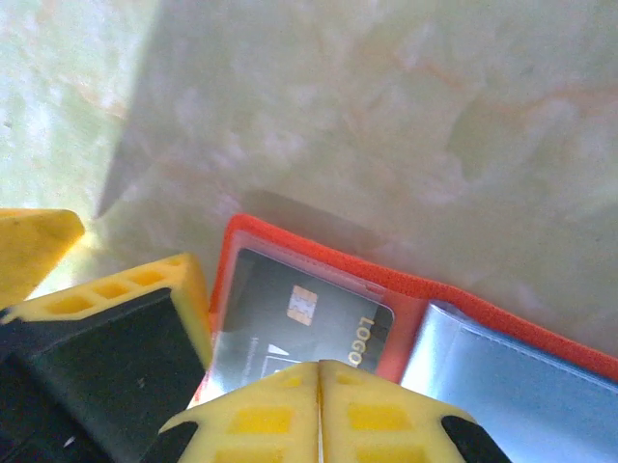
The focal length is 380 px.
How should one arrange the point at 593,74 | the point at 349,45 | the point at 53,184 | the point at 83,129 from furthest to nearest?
1. the point at 53,184
2. the point at 83,129
3. the point at 349,45
4. the point at 593,74

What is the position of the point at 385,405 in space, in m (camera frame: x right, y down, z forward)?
(0.014, 0.033, 0.070)

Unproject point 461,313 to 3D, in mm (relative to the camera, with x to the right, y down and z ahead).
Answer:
(41, 22, 102)

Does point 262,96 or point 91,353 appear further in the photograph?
point 262,96

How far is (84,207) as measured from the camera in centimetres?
19.9

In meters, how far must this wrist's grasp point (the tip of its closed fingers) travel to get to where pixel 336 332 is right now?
0.025

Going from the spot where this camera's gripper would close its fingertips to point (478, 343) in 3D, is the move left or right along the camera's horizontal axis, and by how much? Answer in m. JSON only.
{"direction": "right", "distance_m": 0.040}

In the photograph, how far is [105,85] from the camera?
0.178m

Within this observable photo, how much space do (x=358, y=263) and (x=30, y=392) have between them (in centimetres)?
8.9

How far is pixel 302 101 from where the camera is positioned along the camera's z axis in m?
0.125

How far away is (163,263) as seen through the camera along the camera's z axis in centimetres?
13.0

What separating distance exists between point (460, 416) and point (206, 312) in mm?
95

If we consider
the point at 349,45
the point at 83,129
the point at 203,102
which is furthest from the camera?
the point at 83,129

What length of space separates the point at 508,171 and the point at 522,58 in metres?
0.028

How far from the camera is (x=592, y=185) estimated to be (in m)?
0.088

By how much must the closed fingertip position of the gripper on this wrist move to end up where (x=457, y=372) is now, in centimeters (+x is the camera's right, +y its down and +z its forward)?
(3.6, 0.0, 0.4)

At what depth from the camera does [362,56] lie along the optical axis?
11.3 centimetres

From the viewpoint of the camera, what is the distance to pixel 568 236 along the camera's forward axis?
0.091 metres

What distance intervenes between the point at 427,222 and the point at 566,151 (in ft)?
0.123

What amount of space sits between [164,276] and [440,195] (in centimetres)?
8.9

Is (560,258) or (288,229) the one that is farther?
(288,229)

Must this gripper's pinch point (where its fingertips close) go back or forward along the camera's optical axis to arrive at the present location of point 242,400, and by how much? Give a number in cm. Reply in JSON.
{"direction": "back", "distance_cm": 2.1}

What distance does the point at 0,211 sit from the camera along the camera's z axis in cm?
17.8

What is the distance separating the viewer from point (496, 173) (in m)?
0.098

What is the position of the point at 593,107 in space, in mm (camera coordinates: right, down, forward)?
(65, -29, 86)

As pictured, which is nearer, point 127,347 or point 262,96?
point 127,347
